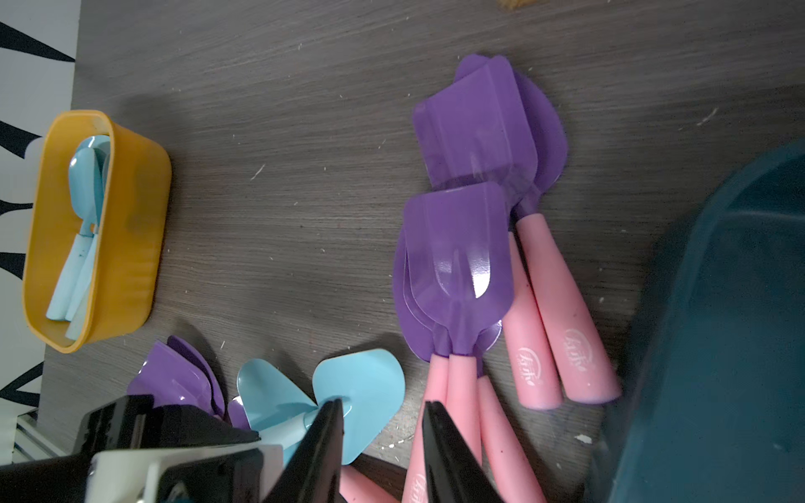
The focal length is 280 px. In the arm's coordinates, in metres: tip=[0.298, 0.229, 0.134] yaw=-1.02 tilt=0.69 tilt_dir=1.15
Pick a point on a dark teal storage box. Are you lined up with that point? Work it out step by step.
Dark teal storage box: pixel (718, 348)
Where the gripper would land if it went straight down: (454, 349)
Offset right in the image: about 0.137 m
Offset up in the image: about 0.010 m
Image right, in the arm's axes = (cos(yaw), sin(yaw)) = (cos(-1.02), sin(-1.02)) = (0.523, -0.852)
Image up, in the arm's axes = (-sin(yaw), cos(yaw)) = (0.852, 0.523)
Move = offset right * image right + offset up * image up = 0.137 * (0.523, -0.852) + 0.010 * (0.852, 0.523) = (0.080, -0.111) m
New position = tip + move = (0.298, 0.229) + (0.080, -0.111) = (0.378, 0.118) m
Distance to move = sqrt(0.080^2 + (-0.111)^2) = 0.137 m
Lined up (within 0.02 m)? 0.137 >= 0.02, so no
